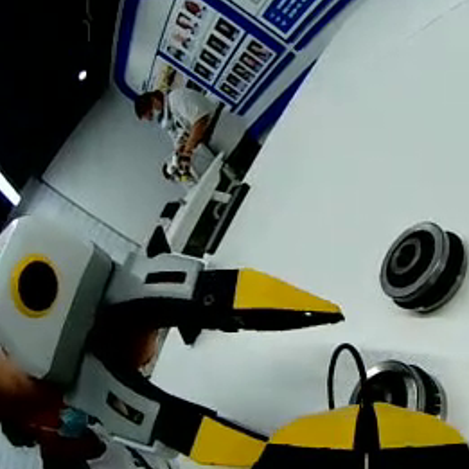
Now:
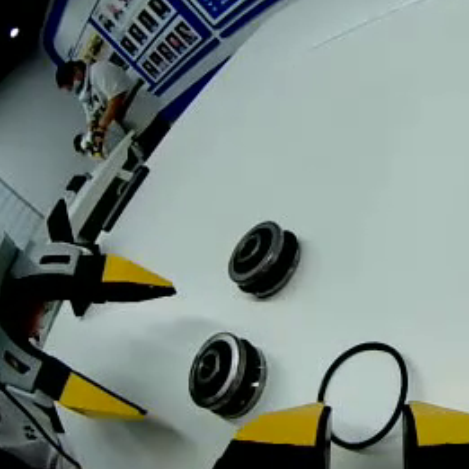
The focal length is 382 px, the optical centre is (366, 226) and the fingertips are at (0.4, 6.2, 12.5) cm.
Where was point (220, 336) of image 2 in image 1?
[385, 366]
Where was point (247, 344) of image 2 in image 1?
[419, 371]
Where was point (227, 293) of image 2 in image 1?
[383, 311]
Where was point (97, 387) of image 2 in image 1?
[249, 435]
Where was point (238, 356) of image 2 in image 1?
[414, 388]
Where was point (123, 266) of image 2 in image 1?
[264, 287]
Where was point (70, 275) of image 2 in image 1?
[188, 299]
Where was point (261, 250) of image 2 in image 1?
[424, 258]
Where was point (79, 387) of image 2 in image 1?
[220, 436]
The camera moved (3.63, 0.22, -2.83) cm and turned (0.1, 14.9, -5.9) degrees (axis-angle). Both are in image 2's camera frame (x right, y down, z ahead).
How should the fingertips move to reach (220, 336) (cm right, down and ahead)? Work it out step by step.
Match in image 1: (385, 366)
Lens distortion: too large to triangulate
Depth ≈ 17.9 cm
Right of the camera ≈ -7.5 cm
Down from the camera ≈ 5.6 cm
Offset = (right, down, depth) - fingertips = (-7.5, 5.6, 17.9) - (0.4, 6.2, 12.5) = (-7.9, -0.6, 5.4) cm
Between the fingers? no
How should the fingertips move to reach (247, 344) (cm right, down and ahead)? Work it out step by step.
Match in image 1: (419, 371)
Lens distortion: too large to triangulate
Depth ≈ 17.7 cm
Right of the camera ≈ -5.9 cm
Down from the camera ≈ 5.8 cm
Offset = (right, down, depth) - fingertips = (-5.9, 5.8, 17.7) - (0.4, 6.2, 12.5) = (-6.3, -0.4, 5.2) cm
Between the fingers? no
